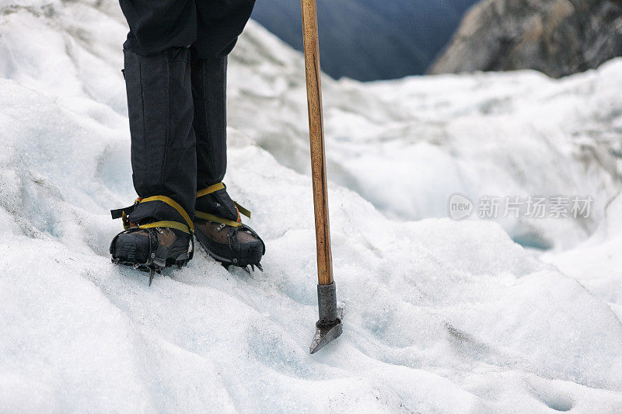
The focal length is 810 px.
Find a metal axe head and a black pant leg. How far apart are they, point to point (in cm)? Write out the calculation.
Metal axe head: pixel (326, 332), depth ≈ 171.1 cm
Black pant leg: pixel (162, 126), depth ≈ 176.2 cm
Difference in the image plane ≈ 56.8 cm
Depth difference = 176.2 - 171.1 = 5.1 cm
Distance = sqrt(difference in the image plane^2 + depth difference^2) = sqrt(56.8^2 + 5.1^2) = 57.0 cm
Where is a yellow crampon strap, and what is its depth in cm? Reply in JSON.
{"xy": [212, 216], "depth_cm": 194.6}
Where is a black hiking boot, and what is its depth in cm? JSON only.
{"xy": [152, 236], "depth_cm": 171.5}
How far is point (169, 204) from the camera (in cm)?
179.1
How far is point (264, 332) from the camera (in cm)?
165.3
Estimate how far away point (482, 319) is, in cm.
198.2
